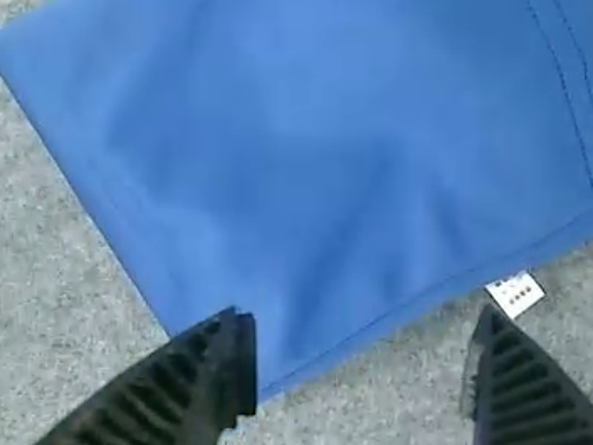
* **depth to the folded blue shirt at (313, 88) (cm):** 23.1
* **est. distance the folded blue shirt at (313, 88) to the spot at pixel (24, 180) (cm):** 10.3
* **the spot at pixel (316, 39) ↔ the spot at pixel (299, 59) distance (cm):** 0.8
* **farther object (the spot at pixel (24, 180) | the spot at pixel (535, 9)):** spot at pixel (24, 180)
